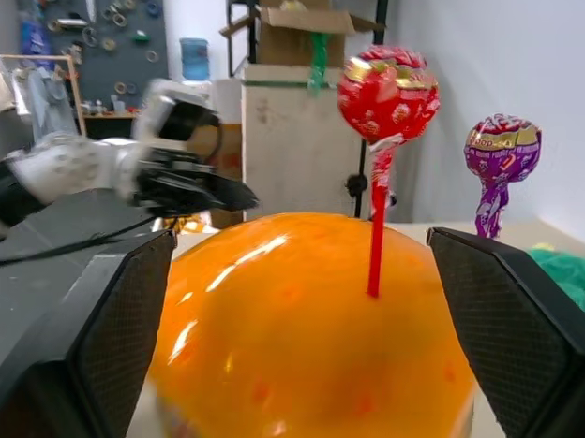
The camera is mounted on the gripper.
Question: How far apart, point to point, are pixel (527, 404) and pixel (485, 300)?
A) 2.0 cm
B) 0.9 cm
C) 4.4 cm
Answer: A)

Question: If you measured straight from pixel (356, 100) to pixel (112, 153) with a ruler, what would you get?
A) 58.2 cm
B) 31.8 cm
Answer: B)

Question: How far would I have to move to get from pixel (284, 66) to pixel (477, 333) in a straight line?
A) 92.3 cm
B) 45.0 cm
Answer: A)

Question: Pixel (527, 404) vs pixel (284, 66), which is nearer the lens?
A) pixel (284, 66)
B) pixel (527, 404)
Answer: B)

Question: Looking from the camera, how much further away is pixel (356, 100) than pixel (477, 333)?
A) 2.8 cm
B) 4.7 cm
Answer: B)

